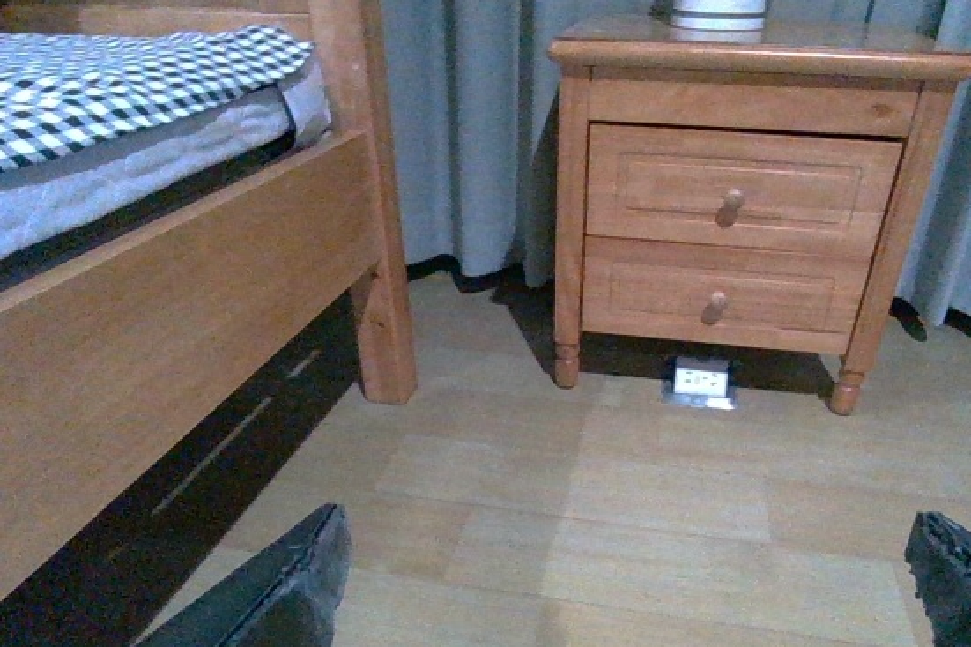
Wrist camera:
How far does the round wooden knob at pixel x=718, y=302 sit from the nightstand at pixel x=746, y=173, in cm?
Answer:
Best guess: 17.5 cm.
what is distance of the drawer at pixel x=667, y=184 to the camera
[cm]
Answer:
About 89.9 cm.
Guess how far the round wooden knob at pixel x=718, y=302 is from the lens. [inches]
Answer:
Somewhere near 37.9 in.
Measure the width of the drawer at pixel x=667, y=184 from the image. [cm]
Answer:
Just about 14.0 cm.
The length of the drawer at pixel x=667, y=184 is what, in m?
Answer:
Somewhere around 0.372 m.
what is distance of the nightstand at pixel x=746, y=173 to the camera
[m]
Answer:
That's 0.875 m.
